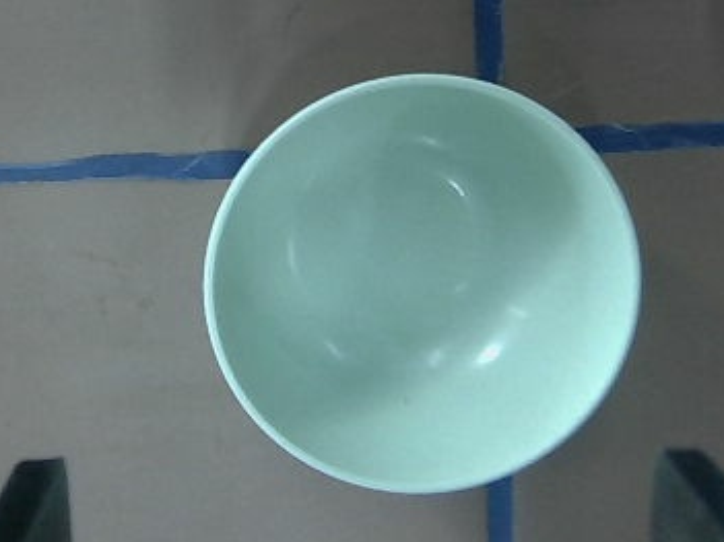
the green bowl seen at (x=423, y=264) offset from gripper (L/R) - 1.5 in right
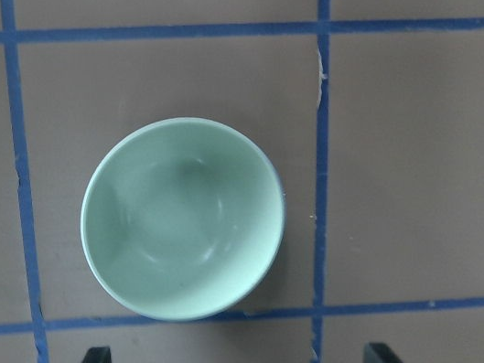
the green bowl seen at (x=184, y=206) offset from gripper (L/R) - 1.1 in left
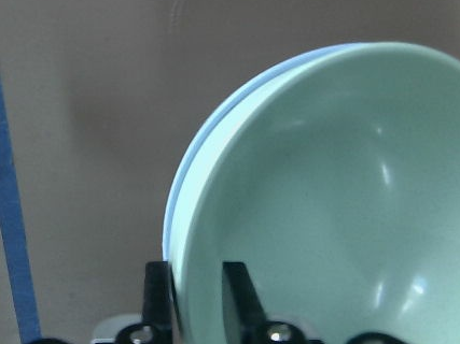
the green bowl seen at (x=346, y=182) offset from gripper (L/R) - 2.6 in right
